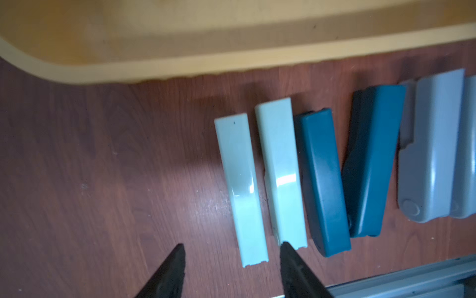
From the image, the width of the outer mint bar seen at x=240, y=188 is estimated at 25 mm.
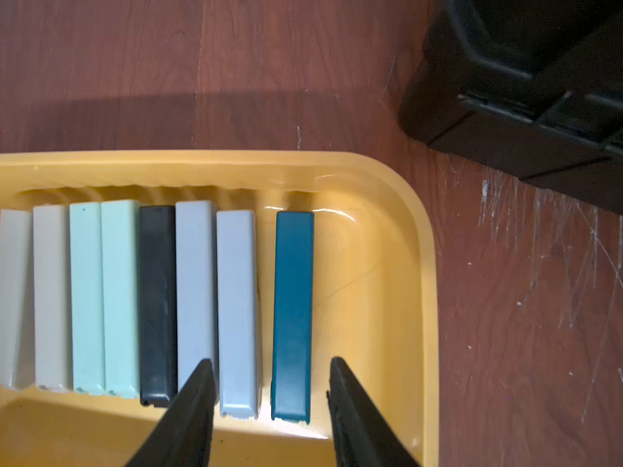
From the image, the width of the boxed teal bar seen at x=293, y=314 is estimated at 27 mm.
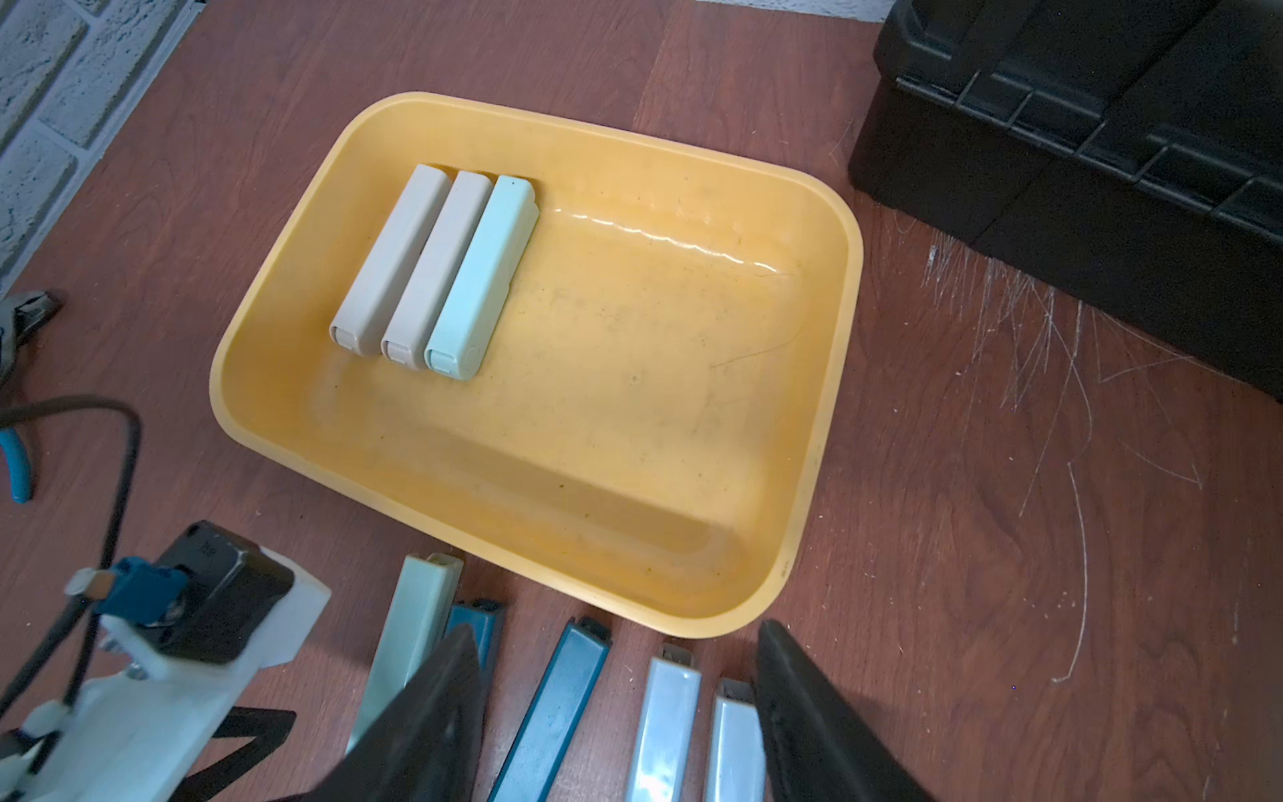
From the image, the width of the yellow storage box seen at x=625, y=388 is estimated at 254 mm.
